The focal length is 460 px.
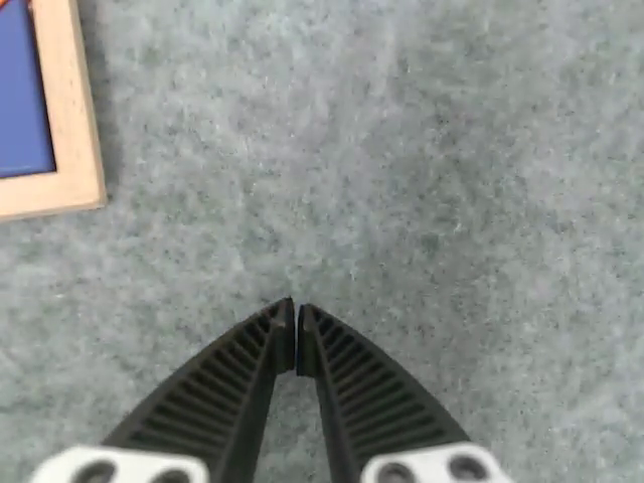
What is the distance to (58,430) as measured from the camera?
0.132 m

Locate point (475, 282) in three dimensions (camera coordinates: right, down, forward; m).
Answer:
(0.054, 0.015, 0.156)

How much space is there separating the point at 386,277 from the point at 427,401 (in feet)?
0.214

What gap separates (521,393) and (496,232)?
5.5cm

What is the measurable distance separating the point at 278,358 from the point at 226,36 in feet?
0.343

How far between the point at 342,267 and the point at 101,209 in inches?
3.02

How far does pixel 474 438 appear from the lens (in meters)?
0.150

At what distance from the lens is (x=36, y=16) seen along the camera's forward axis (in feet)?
0.420

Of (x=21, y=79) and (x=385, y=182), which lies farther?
(x=385, y=182)

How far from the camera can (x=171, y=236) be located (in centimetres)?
14.1

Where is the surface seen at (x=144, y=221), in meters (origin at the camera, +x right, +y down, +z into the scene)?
(-0.053, -0.005, 0.141)

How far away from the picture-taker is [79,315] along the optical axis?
0.444ft

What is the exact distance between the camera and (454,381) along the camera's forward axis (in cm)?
15.1

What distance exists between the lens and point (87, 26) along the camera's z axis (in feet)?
0.470

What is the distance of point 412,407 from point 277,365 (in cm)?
4.1

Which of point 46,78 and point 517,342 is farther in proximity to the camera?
point 517,342

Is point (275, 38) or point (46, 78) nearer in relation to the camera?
point (46, 78)

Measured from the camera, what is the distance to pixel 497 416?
0.498 ft

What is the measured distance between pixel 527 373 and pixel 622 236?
62 millimetres

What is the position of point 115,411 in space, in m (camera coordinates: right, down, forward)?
(-0.059, 0.051, 0.134)

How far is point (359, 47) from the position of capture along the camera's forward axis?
0.158 meters
